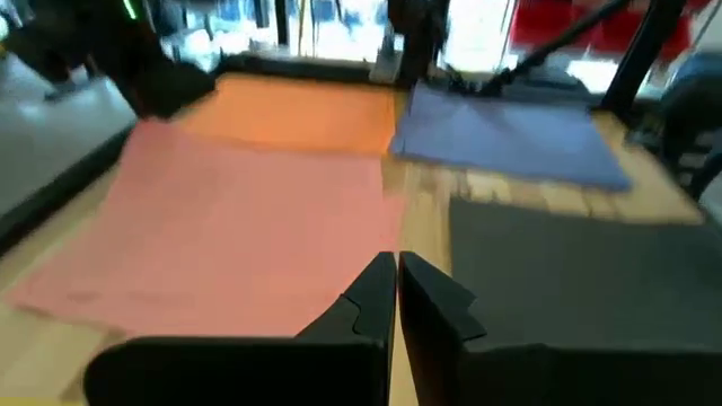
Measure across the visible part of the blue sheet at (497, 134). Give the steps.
True size ≈ 30.3 cm
Edge pixels: (401, 120), (610, 151)
Size in pixels = sqrt((610 - 401)^2 + (151 - 120)^2) = 211 px
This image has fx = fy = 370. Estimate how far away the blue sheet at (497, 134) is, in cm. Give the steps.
Depth = focal length * true size / size in pixels = 370 * 30.3 / 211 = 53.1 cm
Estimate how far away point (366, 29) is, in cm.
290.5
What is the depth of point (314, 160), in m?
0.448
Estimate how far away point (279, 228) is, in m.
0.358
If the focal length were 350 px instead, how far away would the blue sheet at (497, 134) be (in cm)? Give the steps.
Depth = focal length * true size / size in pixels = 350 * 30.3 / 211 = 50.3 cm
